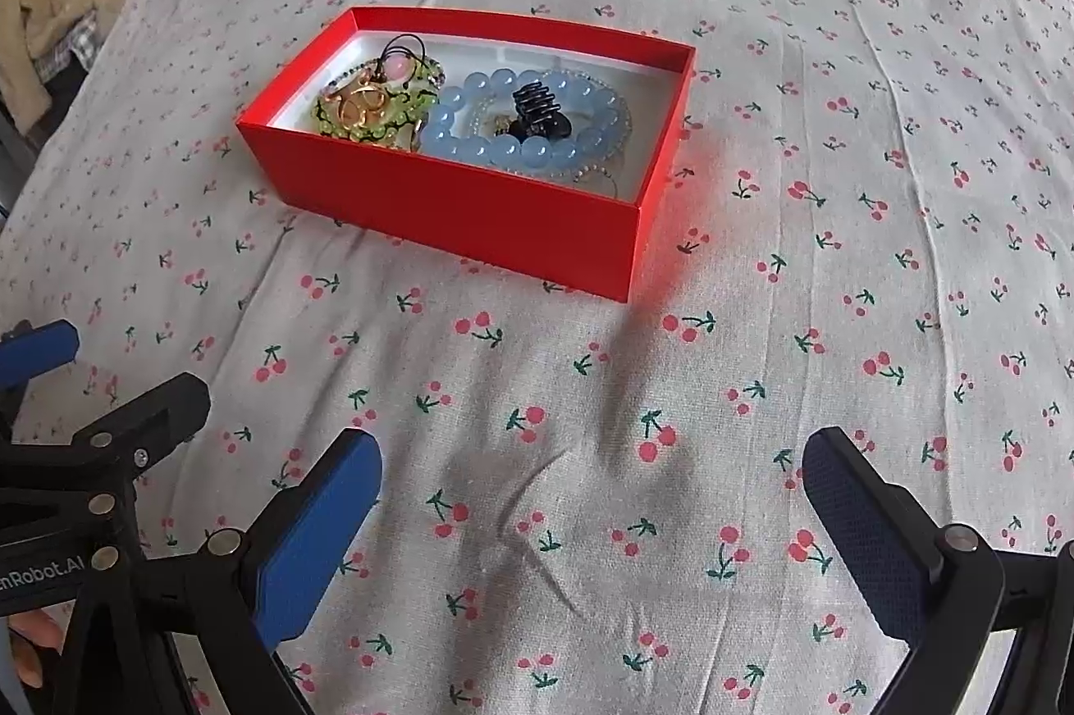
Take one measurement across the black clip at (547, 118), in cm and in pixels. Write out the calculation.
Real size ≈ 2.4 cm
Opposite edges: (514, 106), (572, 128)
Size in pixels = √((572 - 514)² + (128 - 106)²) = 62 px
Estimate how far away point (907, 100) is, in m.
0.246
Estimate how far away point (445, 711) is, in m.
0.108
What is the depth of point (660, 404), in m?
0.169
